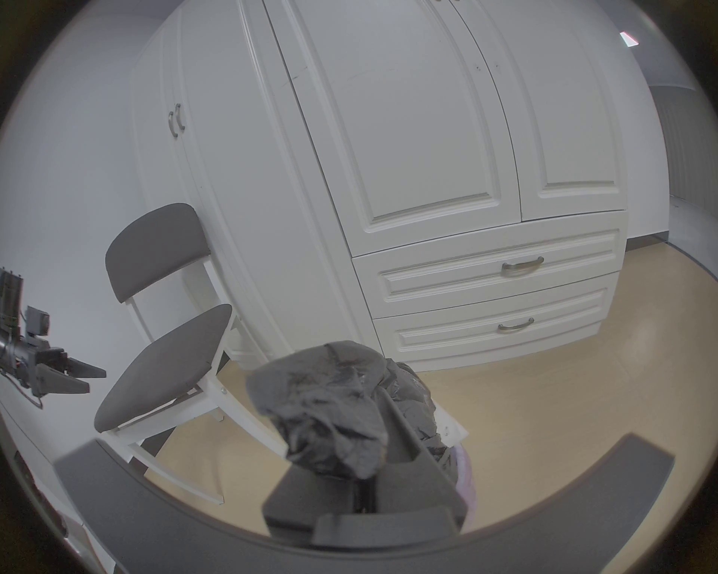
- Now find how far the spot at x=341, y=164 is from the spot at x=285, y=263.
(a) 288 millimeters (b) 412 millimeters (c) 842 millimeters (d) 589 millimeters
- (a)
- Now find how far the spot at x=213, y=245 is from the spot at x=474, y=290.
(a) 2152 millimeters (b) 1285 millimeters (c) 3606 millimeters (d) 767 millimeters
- (d)
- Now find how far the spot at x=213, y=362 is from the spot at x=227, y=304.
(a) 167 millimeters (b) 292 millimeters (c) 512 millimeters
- (b)
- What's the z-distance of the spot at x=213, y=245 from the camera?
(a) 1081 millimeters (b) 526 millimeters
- (b)
